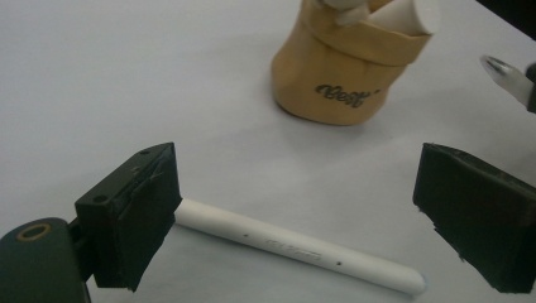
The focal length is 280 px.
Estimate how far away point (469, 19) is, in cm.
39.3
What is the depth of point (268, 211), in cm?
15.2
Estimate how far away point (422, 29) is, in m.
0.141
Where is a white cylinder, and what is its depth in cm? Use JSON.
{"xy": [197, 216], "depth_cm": 13.2}
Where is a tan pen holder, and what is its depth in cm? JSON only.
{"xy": [339, 63], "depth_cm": 15.5}
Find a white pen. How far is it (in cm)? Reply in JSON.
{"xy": [508, 78], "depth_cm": 16.1}
